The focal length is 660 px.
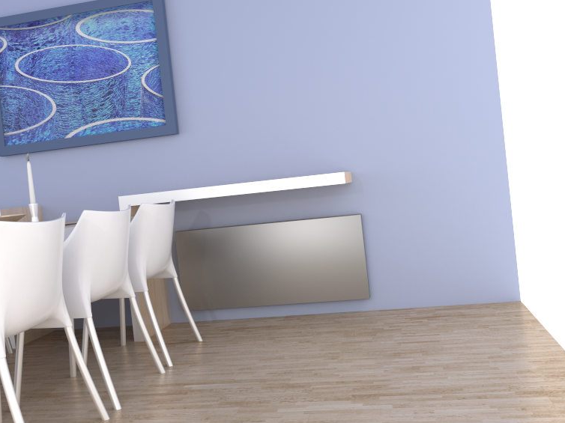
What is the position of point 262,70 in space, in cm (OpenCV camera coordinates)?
(-12, -86, 405)

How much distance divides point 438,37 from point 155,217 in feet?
6.36

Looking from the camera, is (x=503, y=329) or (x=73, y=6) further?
(x=73, y=6)

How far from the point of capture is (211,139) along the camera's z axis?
4136 mm

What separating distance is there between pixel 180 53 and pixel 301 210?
125 centimetres

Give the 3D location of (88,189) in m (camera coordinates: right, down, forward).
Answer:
(-1.27, -0.15, 4.30)

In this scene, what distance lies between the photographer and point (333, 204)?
4023 mm

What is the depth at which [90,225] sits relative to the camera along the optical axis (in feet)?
8.67

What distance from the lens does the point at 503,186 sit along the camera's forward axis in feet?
12.6

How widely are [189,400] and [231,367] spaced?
454mm

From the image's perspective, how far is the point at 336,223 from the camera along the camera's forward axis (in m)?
3.95

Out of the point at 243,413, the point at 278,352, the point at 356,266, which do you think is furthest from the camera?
the point at 356,266

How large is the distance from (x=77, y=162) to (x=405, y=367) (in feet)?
8.47

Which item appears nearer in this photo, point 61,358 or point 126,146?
point 61,358

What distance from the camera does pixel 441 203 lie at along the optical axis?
12.8 ft

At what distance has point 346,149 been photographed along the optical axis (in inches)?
157

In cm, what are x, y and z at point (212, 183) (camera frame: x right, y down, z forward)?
(-44, -18, 415)

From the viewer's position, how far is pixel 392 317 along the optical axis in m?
3.76

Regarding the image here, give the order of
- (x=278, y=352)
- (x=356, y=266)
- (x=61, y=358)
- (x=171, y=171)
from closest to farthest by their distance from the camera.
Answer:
(x=278, y=352) < (x=61, y=358) < (x=356, y=266) < (x=171, y=171)

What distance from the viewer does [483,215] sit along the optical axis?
387 cm

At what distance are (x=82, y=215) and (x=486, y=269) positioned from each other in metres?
2.37

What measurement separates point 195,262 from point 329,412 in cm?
195

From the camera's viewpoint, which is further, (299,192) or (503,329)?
(299,192)
